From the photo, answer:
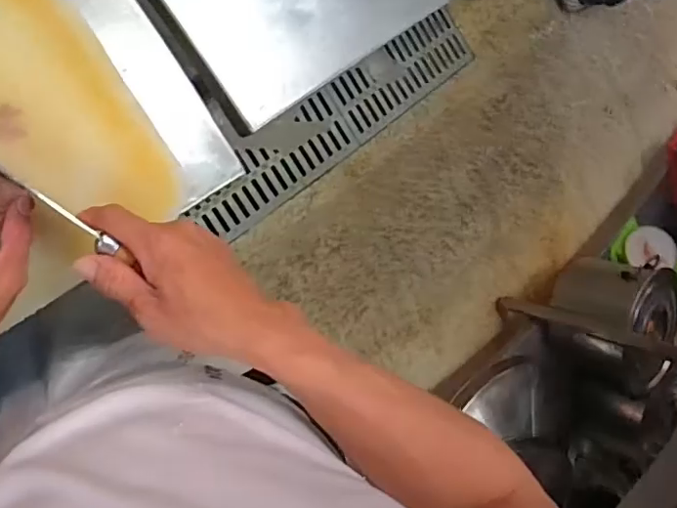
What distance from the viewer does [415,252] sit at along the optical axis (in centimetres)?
162.2

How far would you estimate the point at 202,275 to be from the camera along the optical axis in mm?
367

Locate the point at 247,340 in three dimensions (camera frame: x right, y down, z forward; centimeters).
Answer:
(-5.6, 5.3, 37.0)

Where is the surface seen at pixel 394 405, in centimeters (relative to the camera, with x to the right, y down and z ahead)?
(4.0, 9.4, 37.9)

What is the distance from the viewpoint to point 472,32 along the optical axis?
1.704 m

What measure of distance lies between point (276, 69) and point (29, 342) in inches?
14.30

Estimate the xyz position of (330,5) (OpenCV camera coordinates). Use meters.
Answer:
(0.006, -0.238, 0.557)

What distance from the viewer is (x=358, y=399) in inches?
14.74

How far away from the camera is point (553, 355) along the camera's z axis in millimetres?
1555

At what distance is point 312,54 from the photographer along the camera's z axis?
555mm

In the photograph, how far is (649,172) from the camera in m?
2.144

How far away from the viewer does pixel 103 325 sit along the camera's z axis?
0.521 m

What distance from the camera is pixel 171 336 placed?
36.5cm
